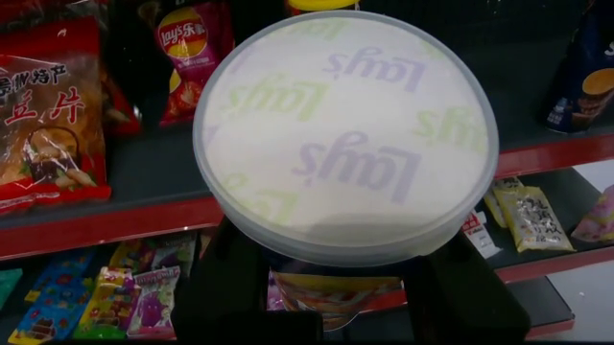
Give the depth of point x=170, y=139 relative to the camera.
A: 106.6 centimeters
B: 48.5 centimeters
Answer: B
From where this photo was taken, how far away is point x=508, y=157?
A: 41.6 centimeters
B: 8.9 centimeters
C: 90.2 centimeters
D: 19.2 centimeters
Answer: A
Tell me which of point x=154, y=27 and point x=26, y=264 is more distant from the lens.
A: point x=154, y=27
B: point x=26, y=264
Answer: B
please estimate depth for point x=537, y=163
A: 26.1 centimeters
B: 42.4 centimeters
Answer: B
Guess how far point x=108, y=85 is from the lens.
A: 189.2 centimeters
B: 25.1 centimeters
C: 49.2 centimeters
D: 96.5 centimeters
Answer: C
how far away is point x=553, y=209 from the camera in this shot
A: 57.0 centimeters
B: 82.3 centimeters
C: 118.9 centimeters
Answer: B
